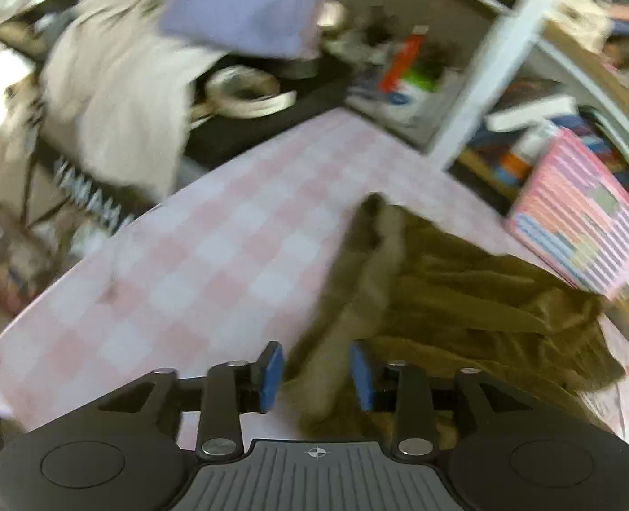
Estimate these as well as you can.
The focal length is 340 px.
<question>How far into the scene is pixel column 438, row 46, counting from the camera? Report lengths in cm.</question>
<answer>60.6</answer>
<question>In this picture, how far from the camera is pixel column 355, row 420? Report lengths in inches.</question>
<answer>6.9</answer>
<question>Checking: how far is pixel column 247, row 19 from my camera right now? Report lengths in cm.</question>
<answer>31.7</answer>
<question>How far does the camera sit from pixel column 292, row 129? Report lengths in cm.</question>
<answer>41.8</answer>
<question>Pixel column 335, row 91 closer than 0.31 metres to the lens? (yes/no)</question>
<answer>no</answer>
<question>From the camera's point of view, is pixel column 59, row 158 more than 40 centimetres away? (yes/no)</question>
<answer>yes</answer>
